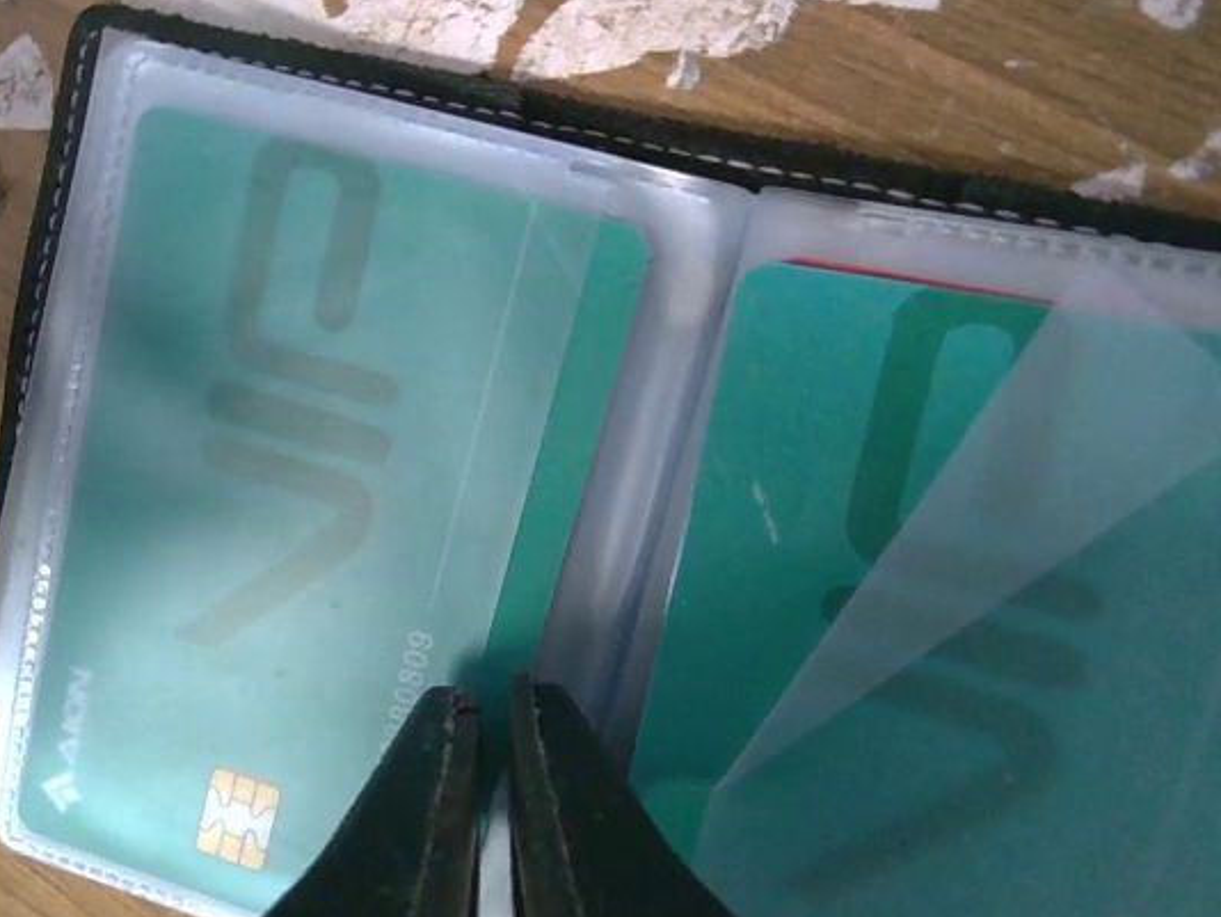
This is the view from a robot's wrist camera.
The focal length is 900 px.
Q1. I'm about to grab the sleeved teal card seen at (348,355). How wide is it?
A1. Approximately 2.1 inches.

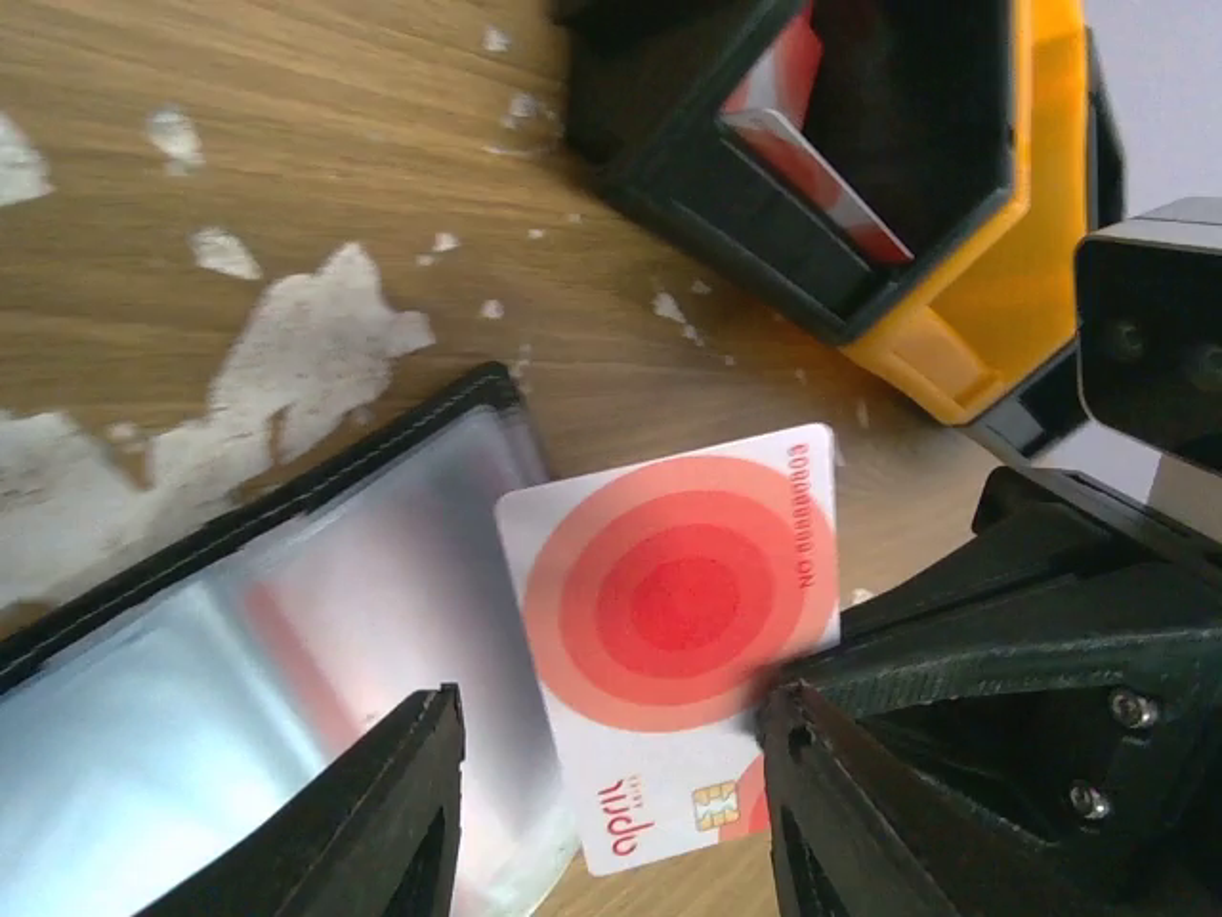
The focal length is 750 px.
Q2. I'm about to grab the card seen at (673,574). How wide is it?
A2. Approximately 2.1 inches.

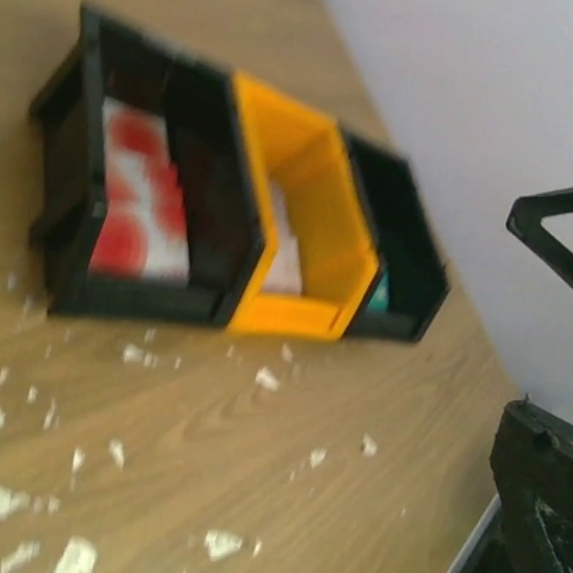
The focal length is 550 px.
Q3. I'm about to grab the black bin seen at (114,61). How wide is it?
A3. Approximately 5.0 inches.

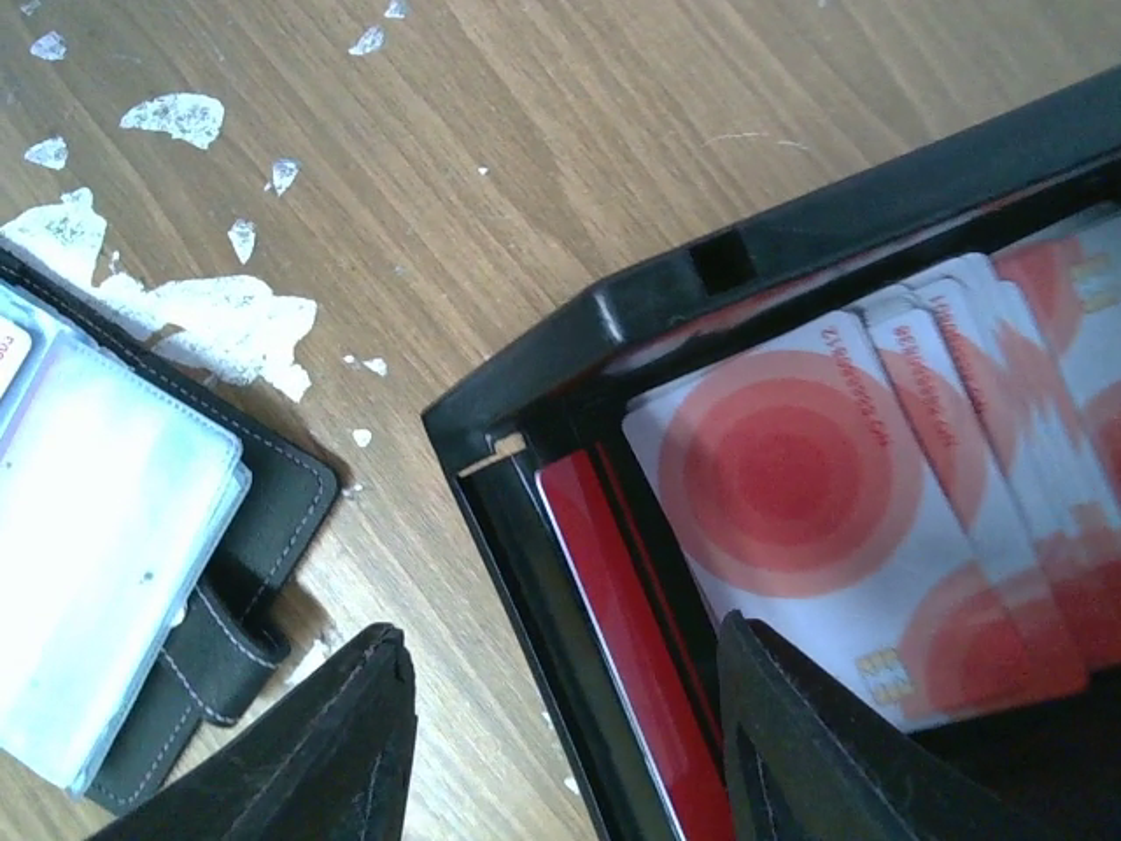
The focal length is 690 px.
Q4. I'm about to grab the pale VIP card seen at (808,508). How wide is it?
A4. Approximately 2.1 inches.

